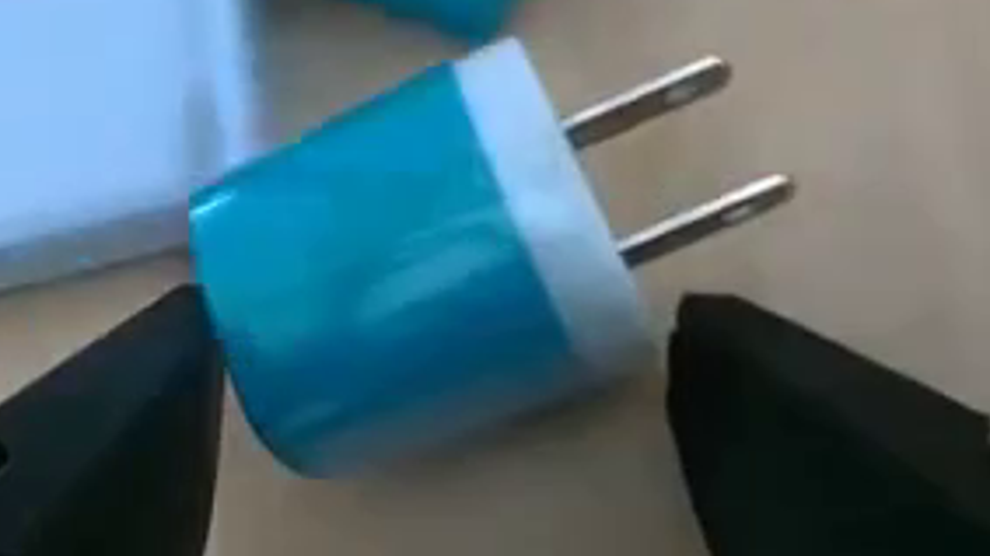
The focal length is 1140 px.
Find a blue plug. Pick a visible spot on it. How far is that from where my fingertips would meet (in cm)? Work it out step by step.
Where the fingertips would meet: at (443, 330), depth ≈ 10.9 cm
Blue plug: at (414, 271), depth ≈ 9.5 cm
Forward = object depth - fingertip depth = 9.5 - 10.9 = -1.4 cm
Right of the fingertips ≈ -0.4 cm
Down from the fingertips ≈ -0.7 cm
Total distance = √(forward² + right² + down²) = √((-1.4)² + (-0.4)² + (-0.7)²) = 1.6 cm
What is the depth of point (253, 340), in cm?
9.8
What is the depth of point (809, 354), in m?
0.086
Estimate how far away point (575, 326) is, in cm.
9.4
